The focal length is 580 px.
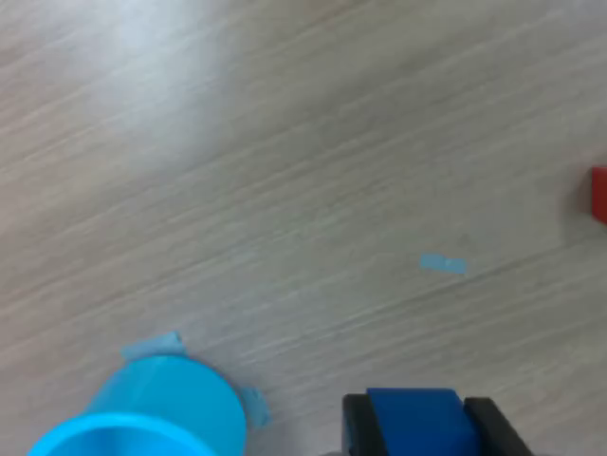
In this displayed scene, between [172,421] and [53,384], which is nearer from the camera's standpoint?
[172,421]

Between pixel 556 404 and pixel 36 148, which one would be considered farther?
pixel 556 404

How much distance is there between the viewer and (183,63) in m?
0.276

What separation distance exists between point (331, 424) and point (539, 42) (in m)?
0.220

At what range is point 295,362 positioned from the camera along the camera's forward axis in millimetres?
313

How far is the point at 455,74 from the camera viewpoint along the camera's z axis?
0.274 meters

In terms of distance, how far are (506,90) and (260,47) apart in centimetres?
11.7

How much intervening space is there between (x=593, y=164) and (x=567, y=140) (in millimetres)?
18

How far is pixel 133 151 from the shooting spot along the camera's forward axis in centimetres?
28.7

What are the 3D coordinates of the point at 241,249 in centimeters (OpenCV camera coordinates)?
(-3.2, 1.0, 29.8)

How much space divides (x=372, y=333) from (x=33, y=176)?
190 millimetres

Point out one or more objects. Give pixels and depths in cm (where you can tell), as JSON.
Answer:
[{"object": "dark blue cube", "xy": [413, 422]}, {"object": "light blue bin", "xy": [152, 408], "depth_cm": 24.6}]

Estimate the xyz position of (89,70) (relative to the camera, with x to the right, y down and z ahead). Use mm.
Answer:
(-101, -75, 278)

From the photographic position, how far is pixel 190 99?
0.918 feet

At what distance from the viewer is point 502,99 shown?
0.905 ft

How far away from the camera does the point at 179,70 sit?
0.277m

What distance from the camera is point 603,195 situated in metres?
0.272

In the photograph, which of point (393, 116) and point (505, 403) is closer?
point (393, 116)
